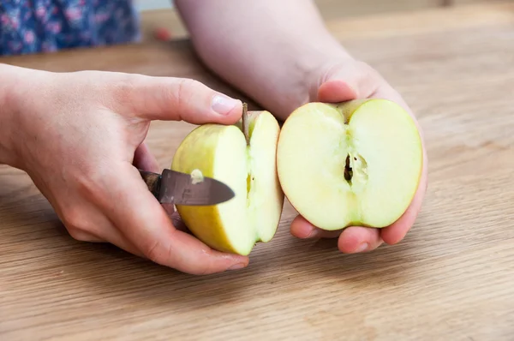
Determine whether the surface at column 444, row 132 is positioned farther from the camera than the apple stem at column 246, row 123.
yes
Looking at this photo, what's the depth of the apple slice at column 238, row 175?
roughly 48.7 cm
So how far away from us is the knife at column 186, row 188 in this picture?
roughly 47.3 cm
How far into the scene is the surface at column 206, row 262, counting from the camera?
roughly 48.8 cm
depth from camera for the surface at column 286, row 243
roughly 54.6 cm
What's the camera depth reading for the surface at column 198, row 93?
roughly 49.5 cm
